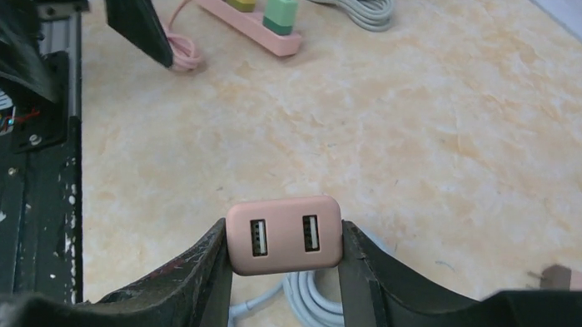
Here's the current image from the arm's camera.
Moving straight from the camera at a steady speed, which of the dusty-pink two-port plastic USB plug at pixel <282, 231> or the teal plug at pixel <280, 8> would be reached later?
The teal plug
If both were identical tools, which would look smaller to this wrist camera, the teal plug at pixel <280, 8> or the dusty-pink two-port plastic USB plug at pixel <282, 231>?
The teal plug
